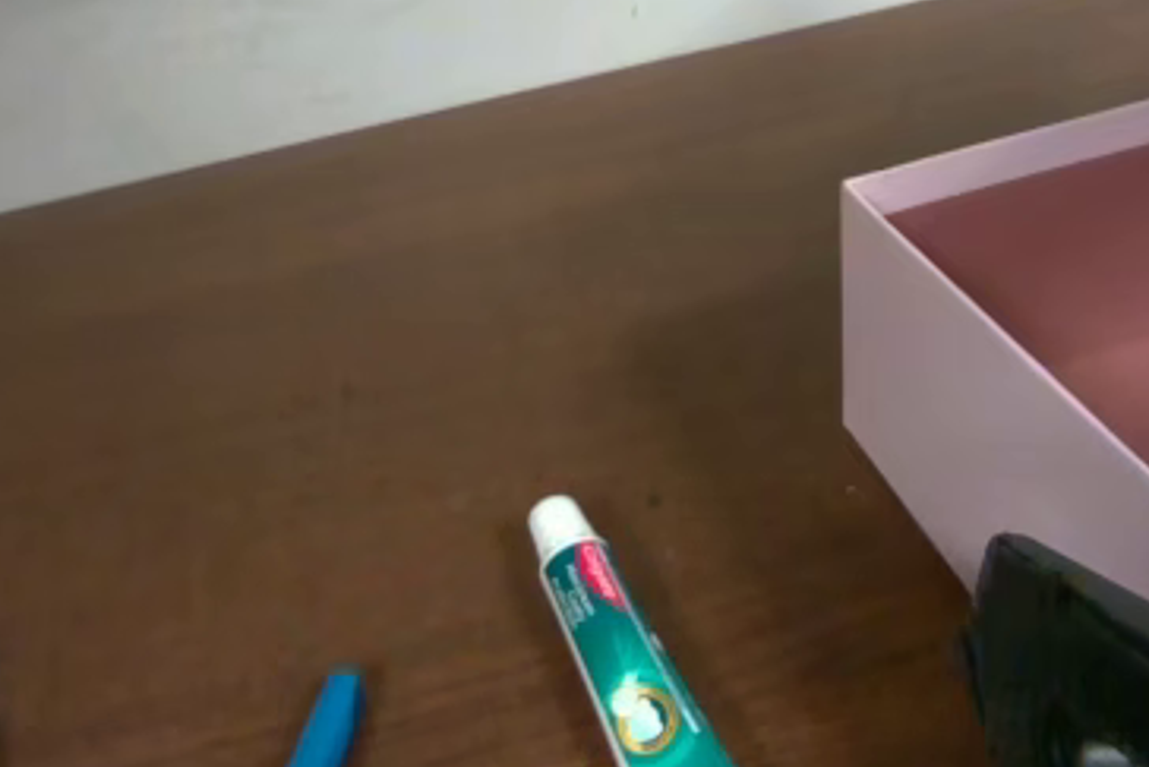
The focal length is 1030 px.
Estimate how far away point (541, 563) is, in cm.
31.0
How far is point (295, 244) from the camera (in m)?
0.509
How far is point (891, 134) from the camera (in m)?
0.494
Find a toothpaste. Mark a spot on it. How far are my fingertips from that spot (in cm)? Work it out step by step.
Where the fingertips would meet: at (472, 599), depth ≈ 9.5 cm
Toothpaste: at (673, 743), depth ≈ 23.5 cm
Forward = object depth - fingertip depth = 23.5 - 9.5 = 14.0 cm
Right of the fingertips ≈ 4.5 cm
Down from the fingertips ≈ 8.3 cm
Straight-line distance = √(forward² + right² + down²) = √(14.0² + 4.5² + 8.3²) = 16.9 cm
